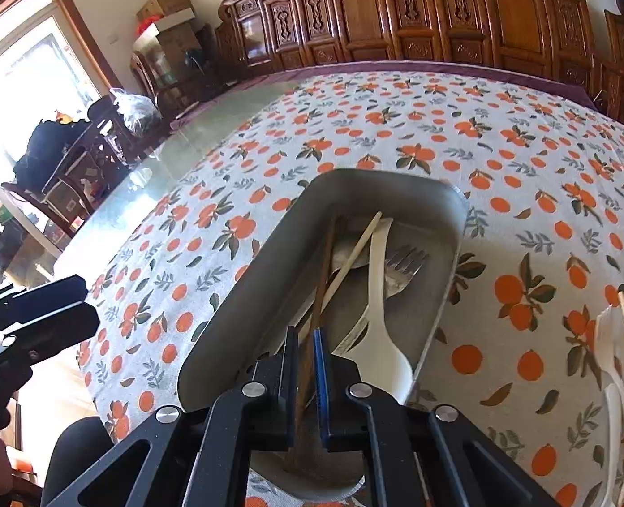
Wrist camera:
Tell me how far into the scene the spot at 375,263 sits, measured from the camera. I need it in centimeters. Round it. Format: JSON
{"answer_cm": 19}
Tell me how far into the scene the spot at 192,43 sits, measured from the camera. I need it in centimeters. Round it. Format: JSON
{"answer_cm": 137}
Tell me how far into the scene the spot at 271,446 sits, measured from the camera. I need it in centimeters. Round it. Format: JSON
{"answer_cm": 6}
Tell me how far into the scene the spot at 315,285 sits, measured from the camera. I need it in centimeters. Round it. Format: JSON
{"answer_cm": 22}
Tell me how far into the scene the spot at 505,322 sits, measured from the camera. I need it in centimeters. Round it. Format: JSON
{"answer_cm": 15}
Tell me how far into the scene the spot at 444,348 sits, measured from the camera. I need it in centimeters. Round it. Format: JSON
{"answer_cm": 16}
